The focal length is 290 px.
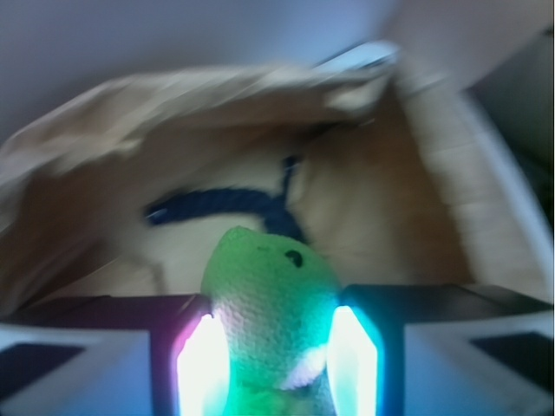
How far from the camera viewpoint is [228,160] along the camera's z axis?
0.634ft

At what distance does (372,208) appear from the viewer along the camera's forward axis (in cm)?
20.2

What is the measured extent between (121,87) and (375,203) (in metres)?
0.17

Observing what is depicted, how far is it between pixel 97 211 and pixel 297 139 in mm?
139

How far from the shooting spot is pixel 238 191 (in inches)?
7.12

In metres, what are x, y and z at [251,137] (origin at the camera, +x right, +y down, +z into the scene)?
(-0.009, -0.051, 0.196)

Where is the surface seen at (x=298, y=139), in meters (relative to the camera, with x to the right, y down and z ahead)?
(0.025, -0.051, 0.201)

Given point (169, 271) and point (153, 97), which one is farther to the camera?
point (169, 271)

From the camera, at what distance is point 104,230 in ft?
0.60

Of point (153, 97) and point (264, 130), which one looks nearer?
point (153, 97)

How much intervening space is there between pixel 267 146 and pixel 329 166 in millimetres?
46

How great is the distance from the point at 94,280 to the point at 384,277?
0.636ft

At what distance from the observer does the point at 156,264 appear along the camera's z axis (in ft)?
0.62

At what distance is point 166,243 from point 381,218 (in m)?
0.15

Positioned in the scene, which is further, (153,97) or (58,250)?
(58,250)

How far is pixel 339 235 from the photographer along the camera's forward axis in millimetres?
198

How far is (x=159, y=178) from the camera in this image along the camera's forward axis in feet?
0.59

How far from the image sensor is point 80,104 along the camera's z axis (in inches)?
3.25

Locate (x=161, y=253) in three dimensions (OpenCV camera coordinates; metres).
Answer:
(-0.068, 0.028, 0.191)

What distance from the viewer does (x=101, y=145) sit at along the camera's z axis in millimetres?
91
